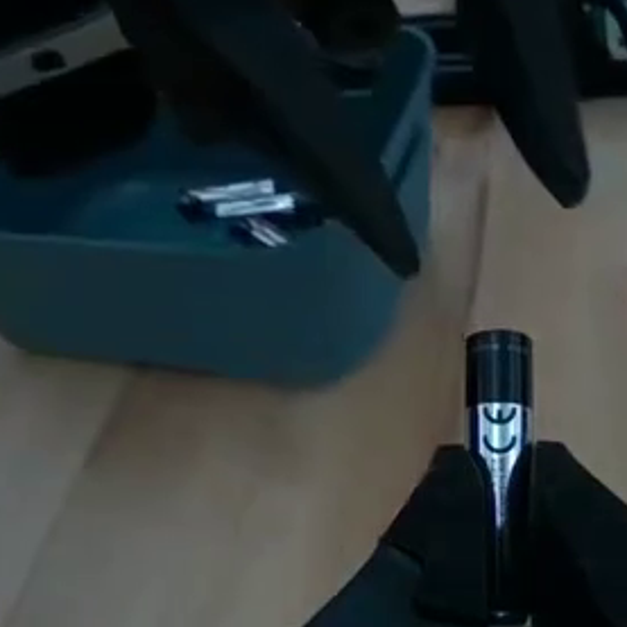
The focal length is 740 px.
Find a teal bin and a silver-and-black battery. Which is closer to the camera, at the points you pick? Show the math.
Teal bin: pixel (71, 256), depth ≈ 23.6 cm
Silver-and-black battery: pixel (496, 349), depth ≈ 10.7 cm
Compare the depths: 10.7 < 23.6
Answer: silver-and-black battery
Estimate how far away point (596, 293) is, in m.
0.29
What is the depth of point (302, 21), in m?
0.18
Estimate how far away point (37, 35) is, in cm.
15.3
